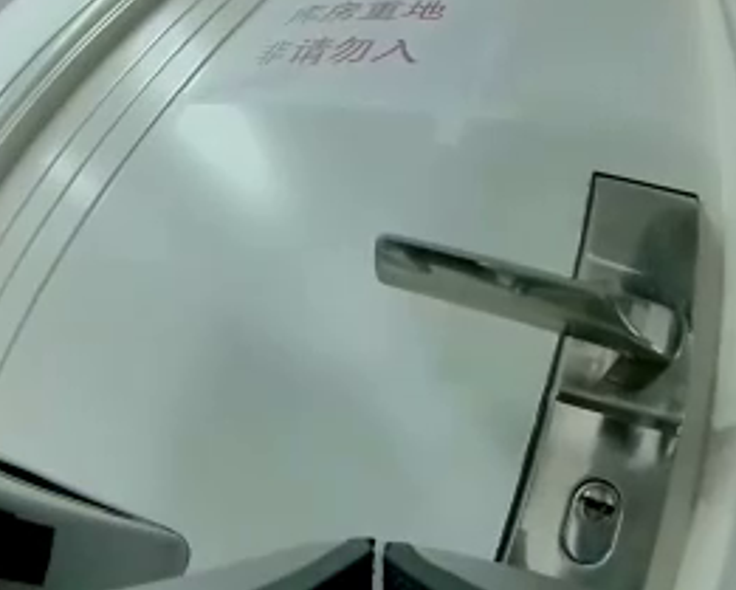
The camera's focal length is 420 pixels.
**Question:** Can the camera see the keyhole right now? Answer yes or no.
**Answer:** Yes

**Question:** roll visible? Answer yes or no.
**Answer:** No

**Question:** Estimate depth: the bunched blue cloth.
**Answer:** This image doesn't seem to have a bunched blue cloth in it.

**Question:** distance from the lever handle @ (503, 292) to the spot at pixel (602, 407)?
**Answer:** 3.1 in

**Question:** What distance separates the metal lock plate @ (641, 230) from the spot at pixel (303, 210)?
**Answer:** 8.9 in

